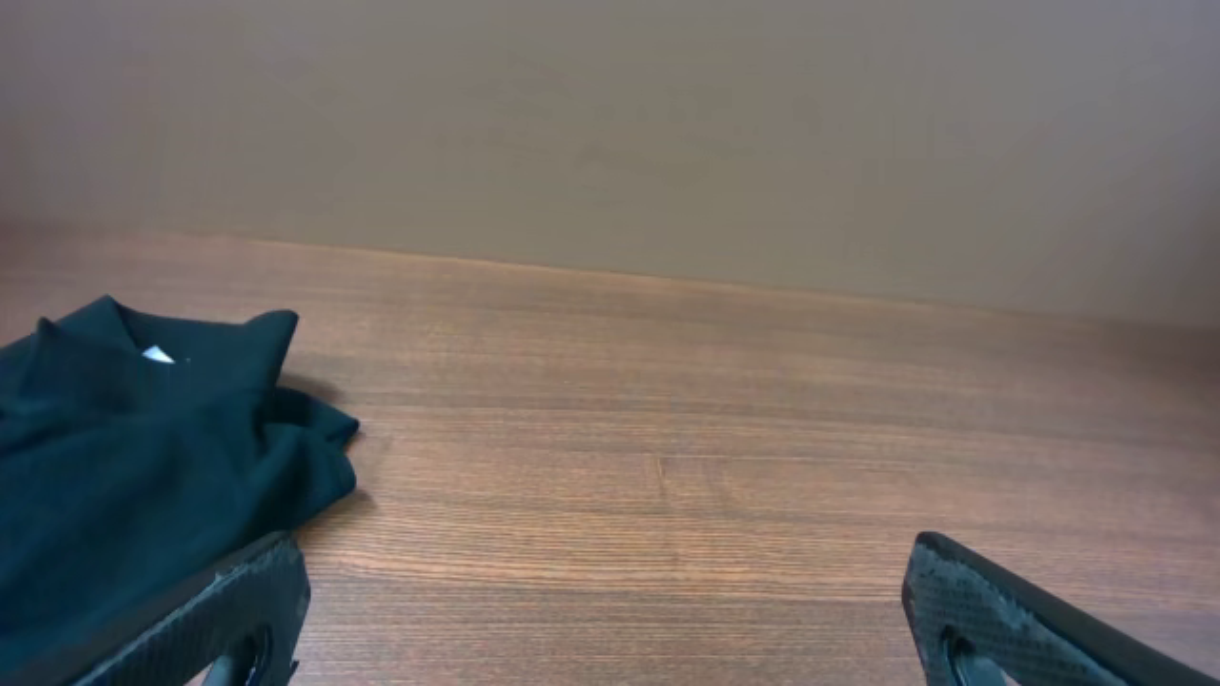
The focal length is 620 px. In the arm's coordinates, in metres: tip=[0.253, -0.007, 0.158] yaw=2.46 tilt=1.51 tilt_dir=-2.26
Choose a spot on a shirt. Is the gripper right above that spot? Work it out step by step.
Shirt: pixel (132, 475)
Going straight down, the gripper lands: below the picture
Error right in the picture ≈ -0.187 m
Error up in the picture ≈ 0.132 m
Picture right, in the arm's axes = (cos(yaw), sin(yaw)) = (cos(2.46), sin(2.46)) = (-0.777, 0.630)
Picture up, in the arm's axes = (-sin(yaw), cos(yaw)) = (-0.630, -0.777)
Move = error right * picture right + error up * picture up = -0.187 * (-0.777, 0.630) + 0.132 * (-0.630, -0.777) = (0.062, -0.220) m
Goal = tip + move = (0.253, -0.007) + (0.062, -0.220) = (0.315, -0.227) m
Distance to move = sqrt(0.062^2 + (-0.220)^2) = 0.229 m
Lined up (within 0.02 m)? 0.229 >= 0.02, so no
